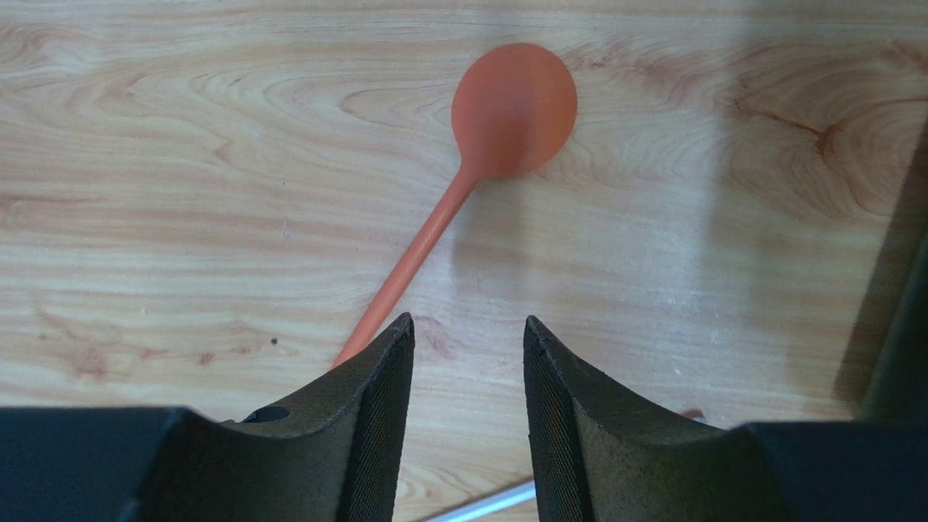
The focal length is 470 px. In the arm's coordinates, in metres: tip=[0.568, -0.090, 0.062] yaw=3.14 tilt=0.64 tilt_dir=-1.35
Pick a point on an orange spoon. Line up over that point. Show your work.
Orange spoon: at (513, 106)
Where the gripper would land: (485, 287)
Error right in the picture: about 0.011 m
Error up in the picture: about 0.068 m
Picture right, in the arm's axes = (cos(yaw), sin(yaw)) = (cos(3.14), sin(3.14)) = (-1.000, 0.002)
Picture up, in the arm's axes = (-sin(yaw), cos(yaw)) = (-0.002, -1.000)
Move = error right * picture right + error up * picture up = 0.011 * (-1.000, 0.002) + 0.068 * (-0.002, -1.000) = (-0.011, -0.068) m
Goal = tip + move = (0.568, -0.090) + (-0.011, -0.068) = (0.557, -0.158) m
Length of the move = sqrt((-0.011)^2 + (-0.068)^2) = 0.069 m
Lined up already (within 0.02 m)? 0.069 >= 0.02, so no
